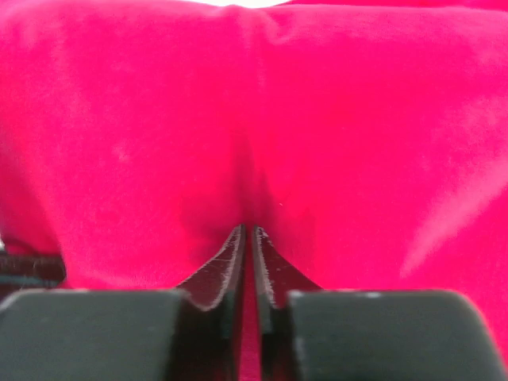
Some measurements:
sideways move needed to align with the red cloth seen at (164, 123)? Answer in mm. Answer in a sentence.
With respect to the gripper tips, the lateral displacement of the red cloth seen at (164, 123) is 36 mm left.
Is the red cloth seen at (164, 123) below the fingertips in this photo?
No.
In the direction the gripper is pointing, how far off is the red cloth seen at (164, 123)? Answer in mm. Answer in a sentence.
Along the tool axis, the red cloth seen at (164, 123) sits beyond the tool tip by 28 mm.
